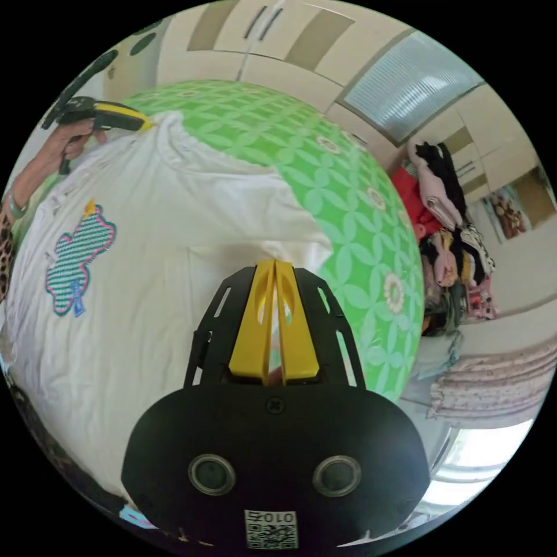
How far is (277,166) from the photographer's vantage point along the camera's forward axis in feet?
0.676

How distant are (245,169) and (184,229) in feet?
0.390

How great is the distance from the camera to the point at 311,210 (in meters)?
0.211

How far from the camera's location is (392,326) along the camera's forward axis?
0.238 metres

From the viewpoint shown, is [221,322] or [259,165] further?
[259,165]

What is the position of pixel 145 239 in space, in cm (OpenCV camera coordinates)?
(-13.5, -4.7, 12.9)

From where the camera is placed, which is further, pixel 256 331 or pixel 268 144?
pixel 268 144

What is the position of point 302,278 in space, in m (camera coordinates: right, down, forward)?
(0.015, -0.005, 0.103)

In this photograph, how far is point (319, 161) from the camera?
248 millimetres

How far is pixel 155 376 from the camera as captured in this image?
10.9 cm

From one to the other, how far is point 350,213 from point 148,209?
0.941ft

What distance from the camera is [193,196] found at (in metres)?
0.154

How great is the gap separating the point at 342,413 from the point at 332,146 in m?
0.453

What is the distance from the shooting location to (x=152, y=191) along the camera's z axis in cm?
13.6

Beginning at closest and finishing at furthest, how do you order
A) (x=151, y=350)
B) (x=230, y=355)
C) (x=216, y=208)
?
(x=230, y=355) → (x=151, y=350) → (x=216, y=208)

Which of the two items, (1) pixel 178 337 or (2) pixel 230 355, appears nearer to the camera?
(2) pixel 230 355

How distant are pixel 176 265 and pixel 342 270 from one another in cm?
19.6

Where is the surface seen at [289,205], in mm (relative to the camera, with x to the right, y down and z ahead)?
(13, -104, 197)

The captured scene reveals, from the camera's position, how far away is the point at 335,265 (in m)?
0.207

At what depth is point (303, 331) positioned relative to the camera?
2.91 inches

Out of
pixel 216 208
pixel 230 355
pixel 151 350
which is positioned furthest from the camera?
pixel 216 208

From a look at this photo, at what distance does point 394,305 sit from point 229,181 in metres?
0.324

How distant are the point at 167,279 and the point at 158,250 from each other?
3.1 centimetres
